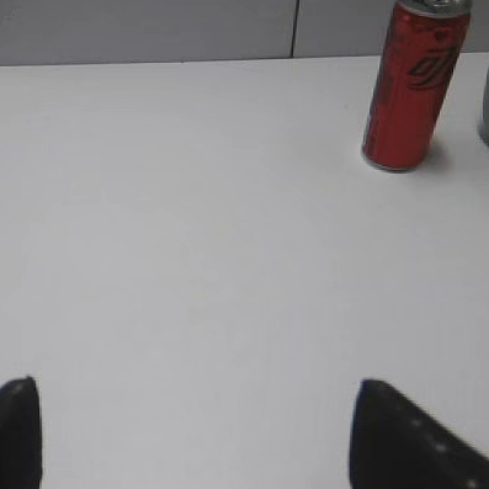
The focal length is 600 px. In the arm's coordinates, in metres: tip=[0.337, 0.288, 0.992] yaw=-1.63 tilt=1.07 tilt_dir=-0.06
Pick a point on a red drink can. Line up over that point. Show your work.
Red drink can: at (430, 20)
Going straight down, the gripper lands: below the picture
Error right in the picture ~ 0.171 m
Error up in the picture ~ 0.363 m
Picture right, in the arm's axes = (cos(yaw), sin(yaw)) = (cos(-1.63), sin(-1.63)) = (-0.059, -0.998)
Picture up, in the arm's axes = (-sin(yaw), cos(yaw)) = (0.998, -0.059)
Move = error right * picture right + error up * picture up = 0.171 * (-0.059, -0.998) + 0.363 * (0.998, -0.059) = (0.352, -0.192) m
New position = tip + move = (0.337, 0.288) + (0.352, -0.192) = (0.689, 0.096) m
Distance to move = sqrt(0.352**2 + (-0.192)**2) = 0.401 m
Lined up before moving (within 0.02 m)? 0.401 >= 0.02, so no
